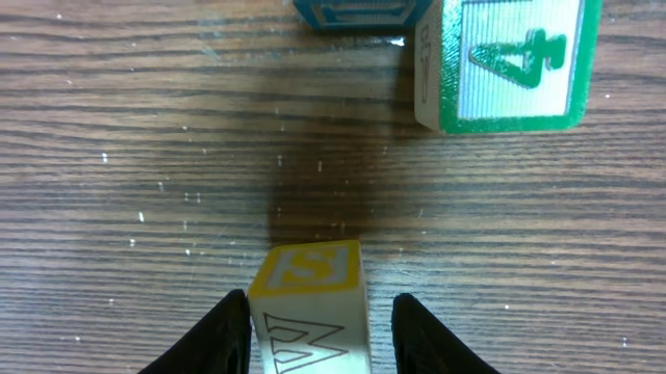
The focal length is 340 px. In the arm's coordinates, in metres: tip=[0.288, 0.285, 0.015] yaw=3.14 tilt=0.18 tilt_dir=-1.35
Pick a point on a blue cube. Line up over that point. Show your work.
Blue cube: at (357, 16)
Spot straight below the gripper: (329, 309)
Error right in the picture ≈ 0.007 m
Error up in the picture ≈ 0.076 m
Picture right, in the arm's axes = (cos(yaw), sin(yaw)) = (cos(3.14), sin(3.14)) = (-1.000, 0.002)
Picture up, in the arm's axes = (-sin(yaw), cos(yaw)) = (-0.002, -1.000)
Move = error right × picture right + error up × picture up = 0.007 × (-1.000, 0.002) + 0.076 × (-0.002, -1.000) = (-0.007, -0.076) m
Goal = tip + move = (0.288, 0.285) + (-0.007, -0.076) = (0.281, 0.209) m
Length of the move = √((-0.007)² + (-0.076)²) = 0.076 m
Lined up to begin with (within 0.02 m)? 0.076 ≥ 0.02, so no
